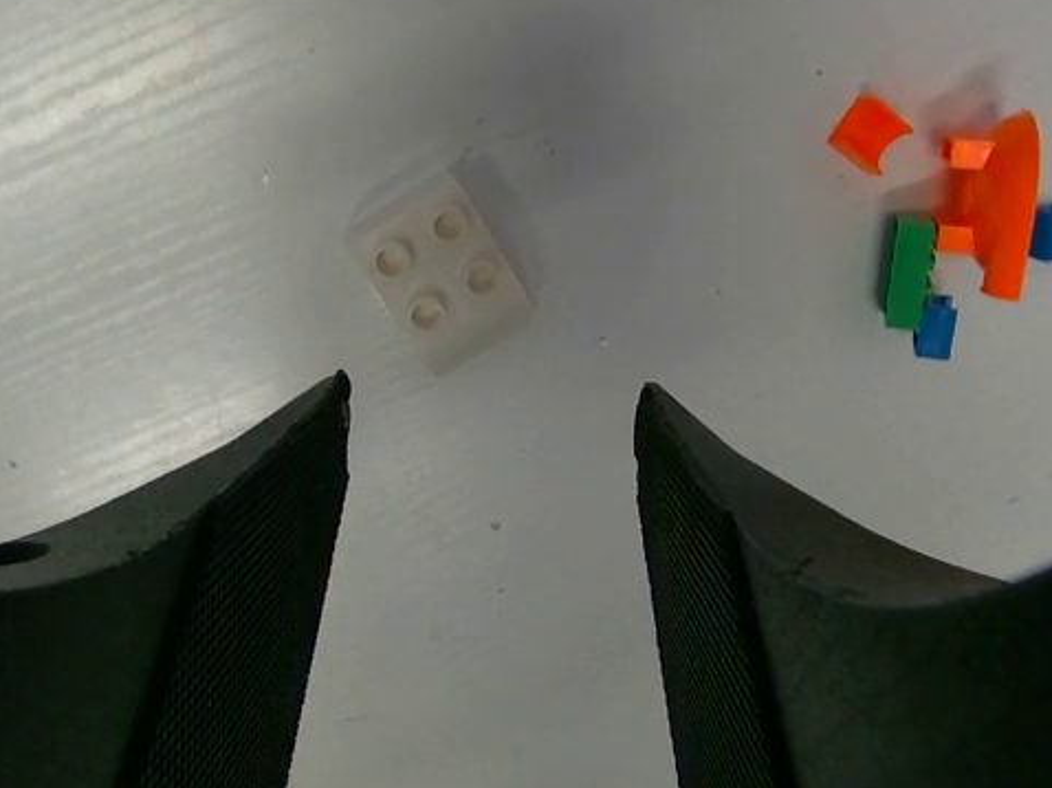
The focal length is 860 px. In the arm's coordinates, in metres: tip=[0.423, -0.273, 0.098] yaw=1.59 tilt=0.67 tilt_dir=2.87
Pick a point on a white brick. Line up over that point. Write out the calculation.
White brick: pixel (441, 274)
Where the gripper would land: (435, 281)
Error right in the picture ≈ 0.002 m
Error up in the picture ≈ 0.002 m
Picture right, in the arm's axes = (cos(yaw), sin(yaw)) = (cos(1.59), sin(1.59)) = (-0.019, 1.000)
Picture up, in the arm's axes = (-sin(yaw), cos(yaw)) = (-1.000, -0.019)
Move = error right · picture right + error up · picture up = 0.002 · (-0.019, 1.000) + 0.002 · (-1.000, -0.019) = (-0.002, 0.002) m
New position = tip + move = (0.423, -0.273) + (-0.002, 0.002) = (0.421, -0.271) m
Length of the move = √((-0.002)² + 0.002²) = 0.003 m
Already lined up (within 0.02 m)? 0.003 < 0.02, so yes
